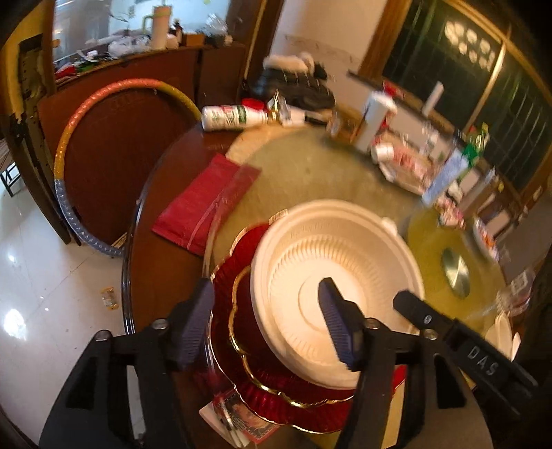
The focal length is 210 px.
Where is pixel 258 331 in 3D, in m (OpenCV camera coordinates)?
(-0.005, 0.080, 0.148)

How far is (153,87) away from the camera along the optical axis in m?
0.731

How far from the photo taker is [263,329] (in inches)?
4.21

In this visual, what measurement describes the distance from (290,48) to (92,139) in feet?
5.317

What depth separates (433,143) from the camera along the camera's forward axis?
2.170 ft

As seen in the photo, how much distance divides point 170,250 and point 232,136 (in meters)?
0.284

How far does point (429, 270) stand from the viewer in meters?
0.292

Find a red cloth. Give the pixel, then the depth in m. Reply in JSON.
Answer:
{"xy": [207, 204], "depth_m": 0.274}

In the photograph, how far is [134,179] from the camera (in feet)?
3.123

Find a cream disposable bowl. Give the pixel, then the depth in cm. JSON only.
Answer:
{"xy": [338, 263], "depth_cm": 18.8}

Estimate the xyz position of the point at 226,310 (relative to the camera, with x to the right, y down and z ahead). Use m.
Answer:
(-0.030, 0.063, 0.150)

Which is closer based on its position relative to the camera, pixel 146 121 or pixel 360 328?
pixel 360 328

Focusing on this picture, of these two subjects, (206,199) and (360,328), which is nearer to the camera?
(360,328)

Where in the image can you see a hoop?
(79, 145)

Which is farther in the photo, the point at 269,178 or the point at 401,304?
the point at 269,178

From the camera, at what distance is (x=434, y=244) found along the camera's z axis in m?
0.338

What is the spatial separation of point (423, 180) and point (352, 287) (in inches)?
19.67

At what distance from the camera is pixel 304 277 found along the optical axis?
173 millimetres

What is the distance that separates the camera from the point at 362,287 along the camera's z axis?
0.179 metres

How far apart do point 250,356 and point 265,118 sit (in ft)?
1.491
